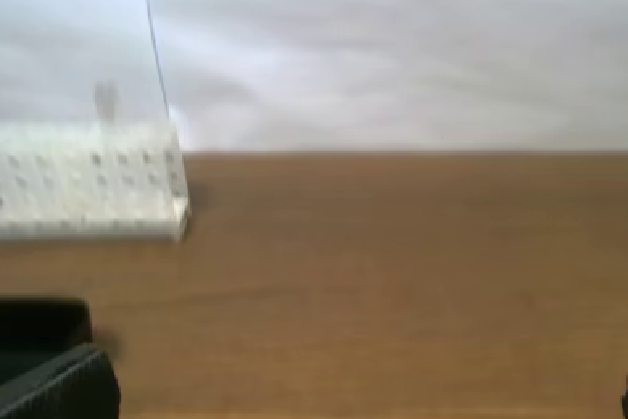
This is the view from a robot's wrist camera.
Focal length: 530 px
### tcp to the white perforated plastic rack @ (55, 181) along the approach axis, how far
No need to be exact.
Around 0.30 metres

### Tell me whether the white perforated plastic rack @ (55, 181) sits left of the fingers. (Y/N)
Y

